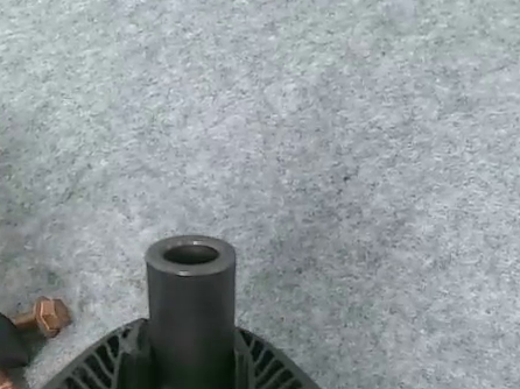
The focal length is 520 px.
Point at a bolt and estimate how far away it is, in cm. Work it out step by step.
Pixel: (50, 316)
Endpoints: (32, 329), (63, 303)
Apparent span = √((63 - 32)² + (329 - 303)²) = 40 px
Real span ≈ 1.9 cm
Distance from the camera = focal length · real span / apparent span = 520 · 1.9 / 40 = 24.7 cm
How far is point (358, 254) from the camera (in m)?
0.25
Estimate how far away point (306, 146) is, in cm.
28.4
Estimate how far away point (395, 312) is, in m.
0.24
